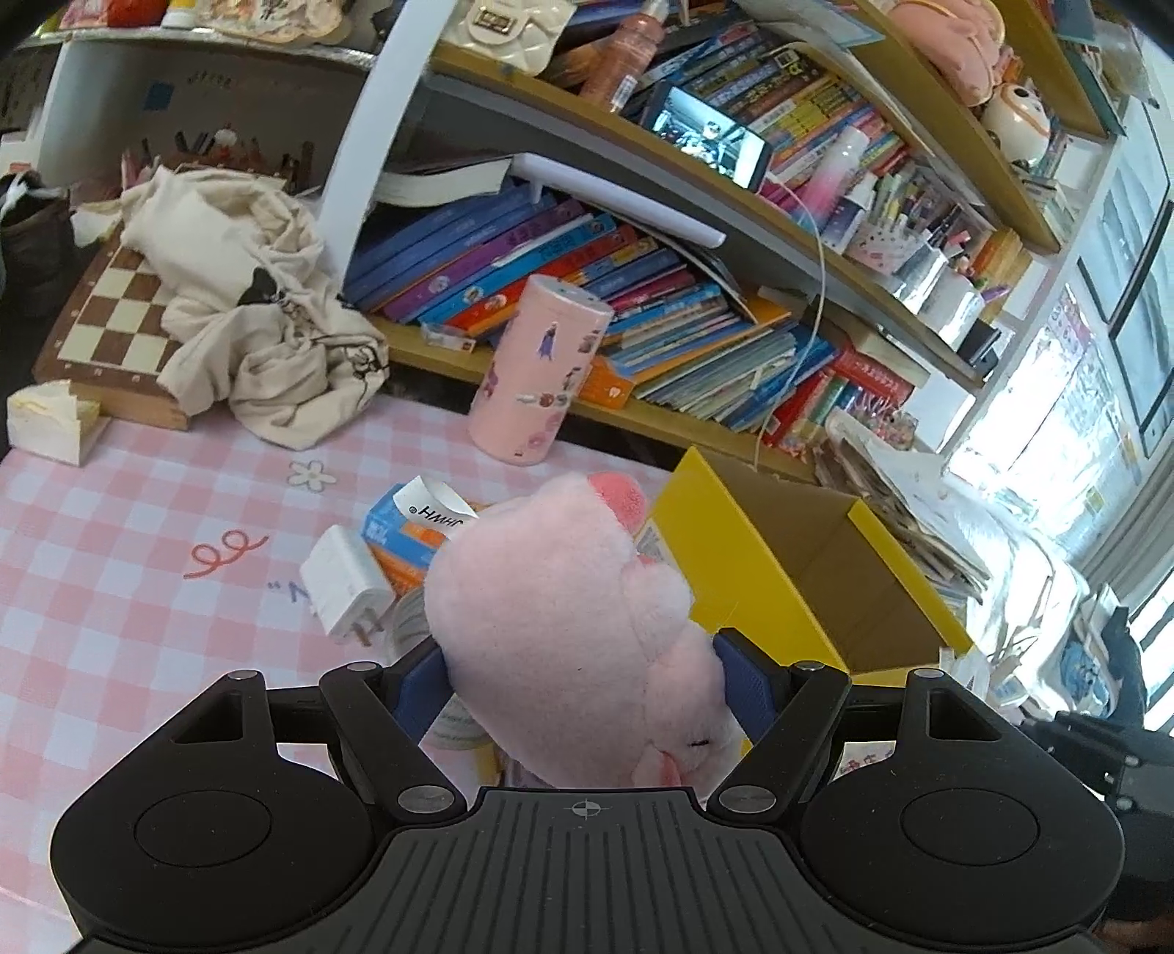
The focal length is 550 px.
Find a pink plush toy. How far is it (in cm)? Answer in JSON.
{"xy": [564, 632], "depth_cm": 12.0}
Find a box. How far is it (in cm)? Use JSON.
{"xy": [763, 587], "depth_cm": 33.0}
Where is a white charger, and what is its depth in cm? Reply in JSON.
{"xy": [345, 583], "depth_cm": 26.8}
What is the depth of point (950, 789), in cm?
5.3
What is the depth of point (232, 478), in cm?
33.1
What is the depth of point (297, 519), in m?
0.335
